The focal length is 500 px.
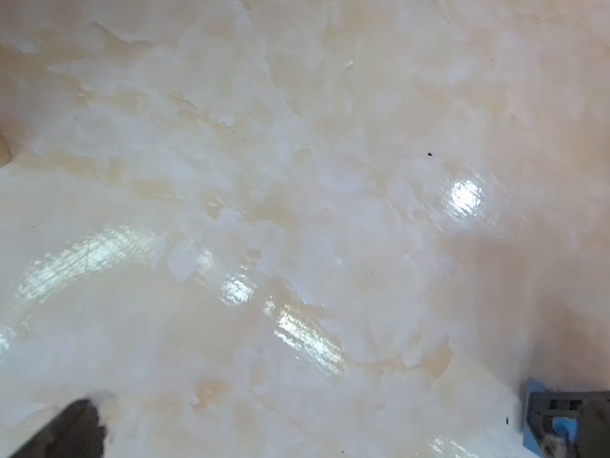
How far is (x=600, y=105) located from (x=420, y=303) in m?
0.171

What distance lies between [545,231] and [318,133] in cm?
14.4

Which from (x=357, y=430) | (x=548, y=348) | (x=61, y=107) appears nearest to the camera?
(x=61, y=107)

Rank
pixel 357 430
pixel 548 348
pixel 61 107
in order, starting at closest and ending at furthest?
pixel 61 107 → pixel 357 430 → pixel 548 348

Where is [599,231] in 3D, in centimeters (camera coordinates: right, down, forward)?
(17.8, 0.1, 29.0)

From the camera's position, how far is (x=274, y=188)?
0.247m

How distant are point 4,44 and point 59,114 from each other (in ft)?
0.124

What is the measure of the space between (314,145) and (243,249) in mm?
60

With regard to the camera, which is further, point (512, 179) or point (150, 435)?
point (512, 179)

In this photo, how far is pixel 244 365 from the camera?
0.242m

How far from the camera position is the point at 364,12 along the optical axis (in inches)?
10.28

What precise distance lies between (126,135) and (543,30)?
0.250m

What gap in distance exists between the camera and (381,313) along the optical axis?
25.7 cm

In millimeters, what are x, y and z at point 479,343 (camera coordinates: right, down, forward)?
(93, 55, 268)

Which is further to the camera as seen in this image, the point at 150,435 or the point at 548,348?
the point at 548,348

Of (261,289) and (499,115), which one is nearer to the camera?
(261,289)

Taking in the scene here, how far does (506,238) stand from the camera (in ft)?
0.902

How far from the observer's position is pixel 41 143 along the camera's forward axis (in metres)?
0.225

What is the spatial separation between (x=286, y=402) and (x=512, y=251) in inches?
5.57

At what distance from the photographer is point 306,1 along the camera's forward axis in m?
0.254

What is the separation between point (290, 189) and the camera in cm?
24.9

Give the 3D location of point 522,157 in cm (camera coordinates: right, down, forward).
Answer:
(12.8, -4.0, 28.0)

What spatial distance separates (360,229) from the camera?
0.256 metres
